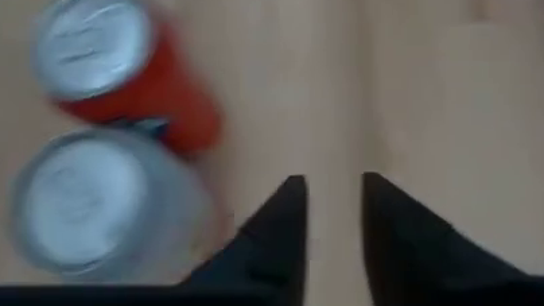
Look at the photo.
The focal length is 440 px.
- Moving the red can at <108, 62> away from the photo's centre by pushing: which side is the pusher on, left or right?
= right
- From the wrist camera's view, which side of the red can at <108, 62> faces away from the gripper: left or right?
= left
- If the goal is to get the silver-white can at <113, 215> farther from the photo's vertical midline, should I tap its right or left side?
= right
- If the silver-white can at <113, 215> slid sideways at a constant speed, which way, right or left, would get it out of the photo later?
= right
